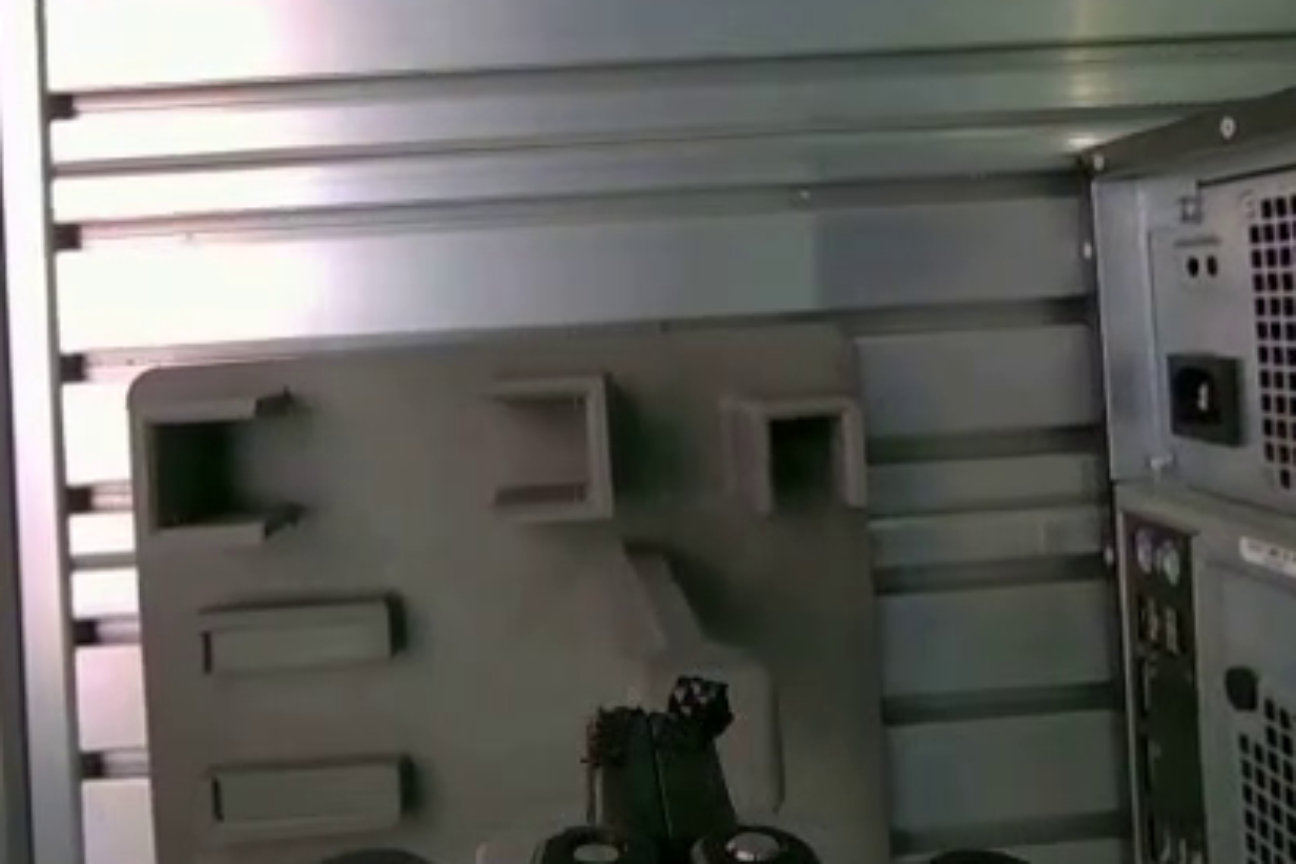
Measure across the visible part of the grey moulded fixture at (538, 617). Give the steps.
Physical span ≈ 21.8 cm
Opposite edges: (143, 641), (874, 598)
Span in the image = √((874 - 143)² + (641 - 598)²) = 732 px
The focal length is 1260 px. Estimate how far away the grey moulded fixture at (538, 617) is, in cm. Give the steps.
Distance from the camera = focal length · physical span / span in the image = 1260 · 21.8 / 732 = 37.5 cm
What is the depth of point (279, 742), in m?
0.367
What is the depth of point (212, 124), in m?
0.380
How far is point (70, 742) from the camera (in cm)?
37.3
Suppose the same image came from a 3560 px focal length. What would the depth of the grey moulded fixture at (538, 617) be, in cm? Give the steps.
Distance from the camera = focal length · physical span / span in the image = 3560 · 21.8 / 732 = 106.0 cm
